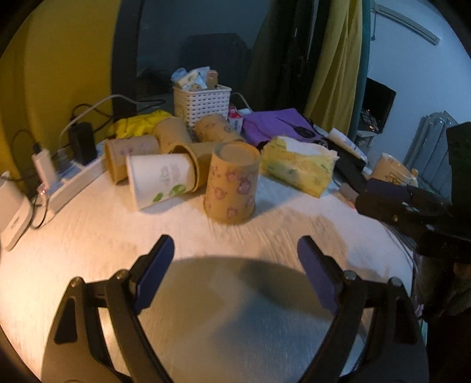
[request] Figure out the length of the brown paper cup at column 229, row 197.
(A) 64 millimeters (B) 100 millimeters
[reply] (B)
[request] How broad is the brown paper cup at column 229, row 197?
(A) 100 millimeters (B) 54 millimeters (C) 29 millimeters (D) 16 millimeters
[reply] (B)
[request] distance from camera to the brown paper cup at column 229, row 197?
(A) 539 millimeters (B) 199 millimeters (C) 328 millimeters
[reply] (B)
